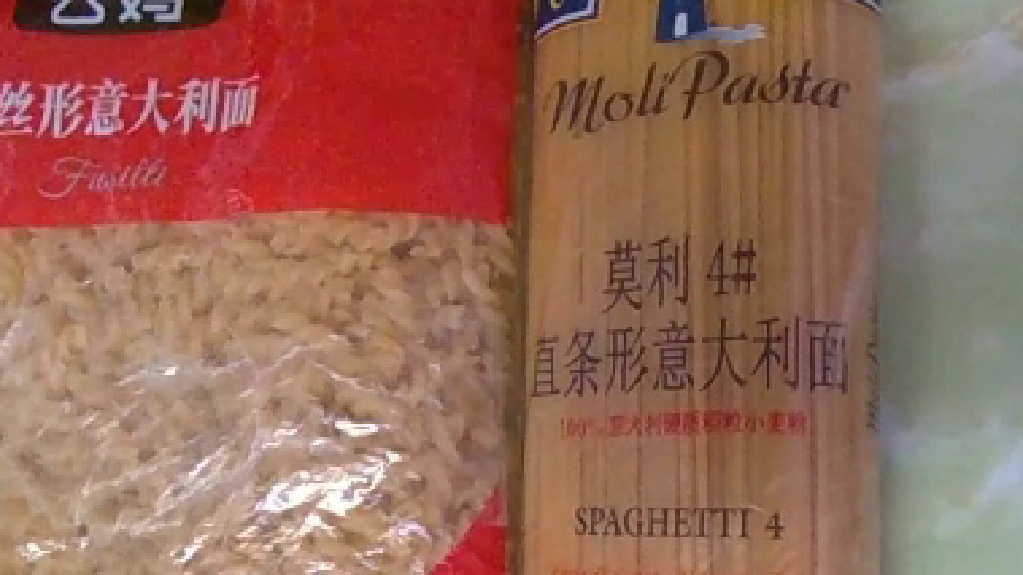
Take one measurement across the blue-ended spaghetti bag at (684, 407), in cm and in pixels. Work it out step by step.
Physical size ≈ 7.7 cm
Opposite edges: (519, 407), (875, 407)
Size in pixels = 875 − 519 = 356 px
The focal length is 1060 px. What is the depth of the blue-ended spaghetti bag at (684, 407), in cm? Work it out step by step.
Distance from the camera = focal length × physical size ÷ size in pixels = 1060 × 7.7 ÷ 356 = 22.9 cm
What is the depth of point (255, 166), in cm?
23.3
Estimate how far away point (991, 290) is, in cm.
23.1
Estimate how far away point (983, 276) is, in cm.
23.1
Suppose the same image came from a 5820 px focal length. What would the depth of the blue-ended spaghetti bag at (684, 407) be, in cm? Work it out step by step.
Distance from the camera = focal length × physical size ÷ size in pixels = 5820 × 7.7 ÷ 356 = 125.9 cm
